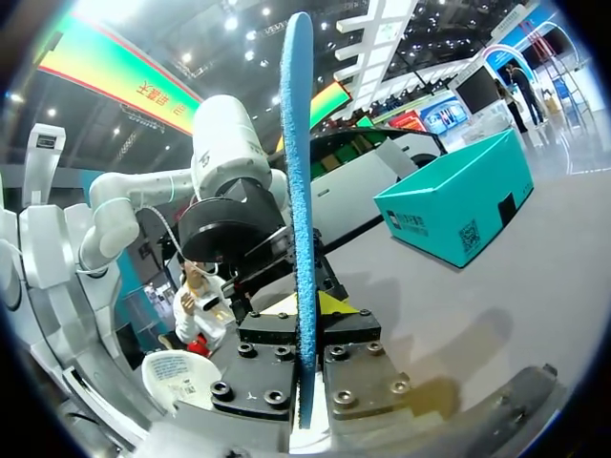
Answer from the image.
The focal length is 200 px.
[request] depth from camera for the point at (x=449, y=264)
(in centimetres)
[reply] 28.7
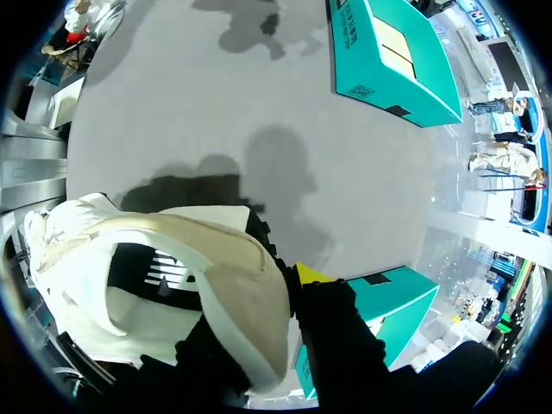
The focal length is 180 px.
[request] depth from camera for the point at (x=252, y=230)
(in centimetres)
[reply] 12.9
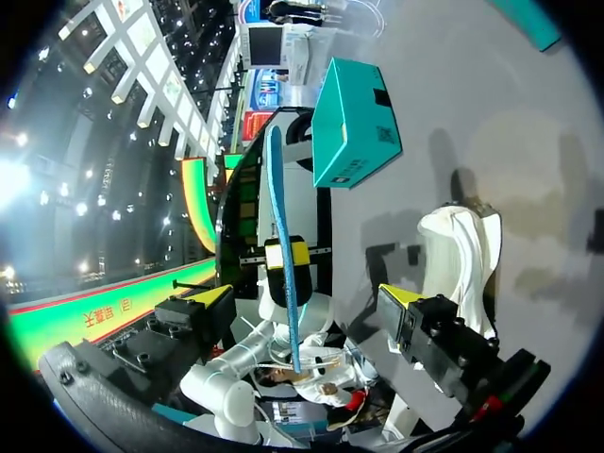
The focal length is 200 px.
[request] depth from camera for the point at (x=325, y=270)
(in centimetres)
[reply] 266.1
